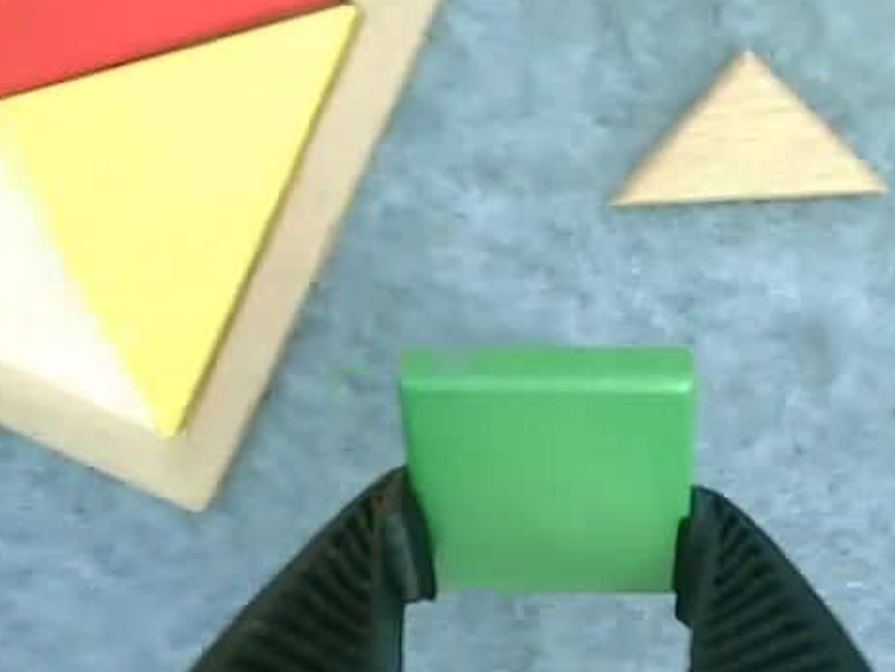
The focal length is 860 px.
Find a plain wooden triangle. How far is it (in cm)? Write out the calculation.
Position in the image: (748, 143)
Edge pixels: (742, 54), (749, 200)
Size in the image = sqrt((749 - 742)^2 + (200 - 54)^2) = 146 px
Real size: about 2.4 cm
Depth = focal length * real size / size in the image = 860 * 2.4 / 146 = 14.1 cm
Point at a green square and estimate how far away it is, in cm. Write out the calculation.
Position in the image: (546, 461)
Edge pixels: (410, 469), (692, 469)
Size in the image = 692 - 410 = 282 px
Real size: about 3.7 cm
Depth = focal length * real size / size in the image = 860 * 3.7 / 282 = 11.3 cm
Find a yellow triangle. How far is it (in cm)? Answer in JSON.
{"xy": [173, 192], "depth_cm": 15.0}
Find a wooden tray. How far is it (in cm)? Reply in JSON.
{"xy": [379, 75], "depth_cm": 14.1}
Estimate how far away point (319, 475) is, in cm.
18.6
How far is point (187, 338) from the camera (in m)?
0.163
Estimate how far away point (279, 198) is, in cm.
15.1
